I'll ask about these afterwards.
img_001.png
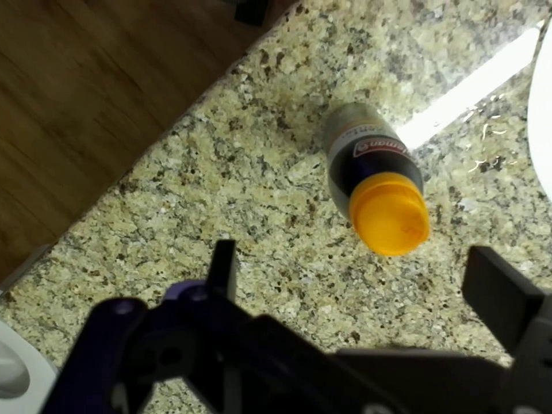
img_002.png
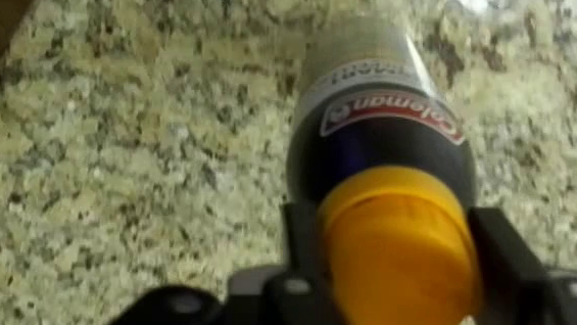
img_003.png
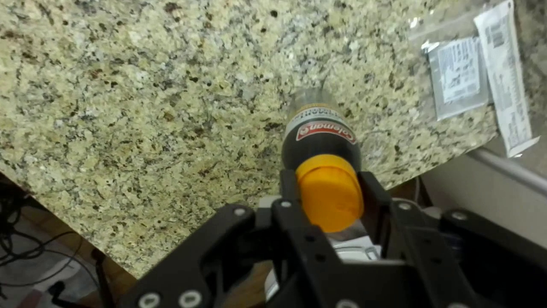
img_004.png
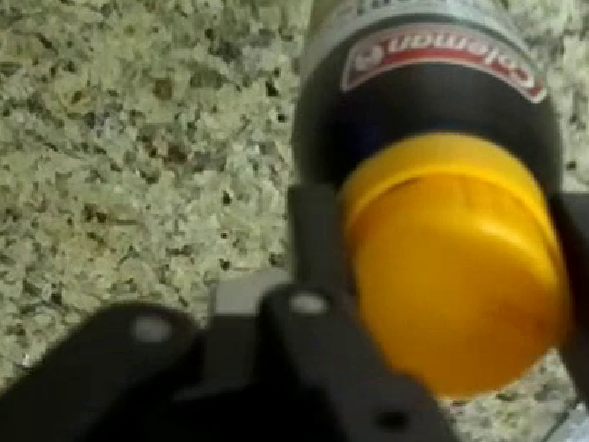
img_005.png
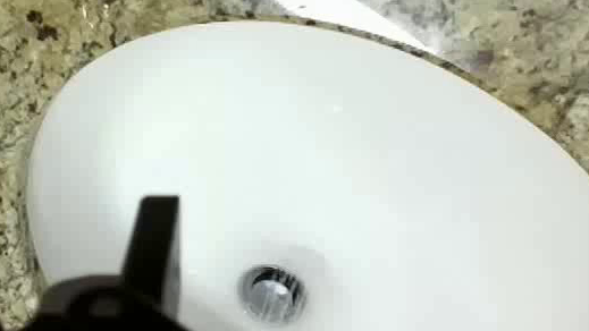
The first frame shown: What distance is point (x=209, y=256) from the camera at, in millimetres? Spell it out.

four hundred twenty-two millimetres

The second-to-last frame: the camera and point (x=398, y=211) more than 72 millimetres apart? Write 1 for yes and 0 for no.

1

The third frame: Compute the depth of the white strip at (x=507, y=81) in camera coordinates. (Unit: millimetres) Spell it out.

three hundred thirty-four millimetres

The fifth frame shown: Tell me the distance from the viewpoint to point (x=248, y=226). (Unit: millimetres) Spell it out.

five hundred three millimetres

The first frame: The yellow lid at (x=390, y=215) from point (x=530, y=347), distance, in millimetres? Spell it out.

one hundred eighteen millimetres

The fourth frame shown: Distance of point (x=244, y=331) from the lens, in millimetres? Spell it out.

one hundred thirty-two millimetres

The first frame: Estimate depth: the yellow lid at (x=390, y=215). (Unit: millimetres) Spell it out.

two hundred five millimetres

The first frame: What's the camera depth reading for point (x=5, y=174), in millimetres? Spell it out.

one thousand three hundred sixty-nine millimetres

